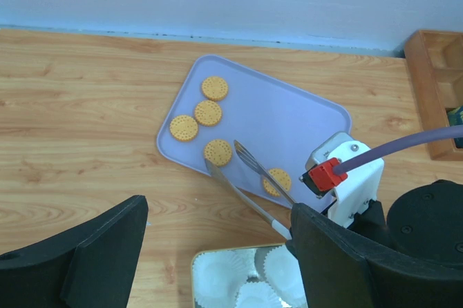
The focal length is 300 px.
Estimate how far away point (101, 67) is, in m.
0.531
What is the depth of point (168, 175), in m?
0.485
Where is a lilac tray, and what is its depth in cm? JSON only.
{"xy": [280, 119], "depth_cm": 53.8}
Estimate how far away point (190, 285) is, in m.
0.437
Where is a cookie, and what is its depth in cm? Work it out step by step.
Location: (182, 124)
Opposite edges: (173, 118), (194, 138)
Size in the image = sqrt((194 - 173)^2 + (138 - 118)^2) = 29 px
Actual size: about 4.9 cm
Distance = focal length * actual size / size in the image = 300 * 4.9 / 29 = 50.7 cm
